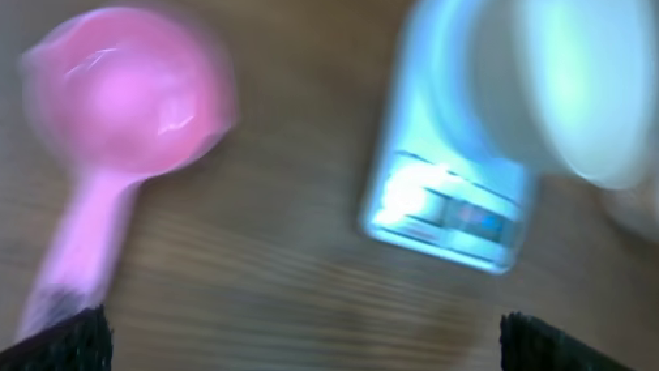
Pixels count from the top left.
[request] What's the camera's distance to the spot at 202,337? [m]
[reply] 0.231 m
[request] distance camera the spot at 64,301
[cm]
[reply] 17.5 cm
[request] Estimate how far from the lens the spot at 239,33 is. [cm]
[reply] 24.3 cm
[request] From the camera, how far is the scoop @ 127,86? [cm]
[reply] 20.0 cm
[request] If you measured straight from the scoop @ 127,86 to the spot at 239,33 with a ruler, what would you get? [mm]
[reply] 74 mm
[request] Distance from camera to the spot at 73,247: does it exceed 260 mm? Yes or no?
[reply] no
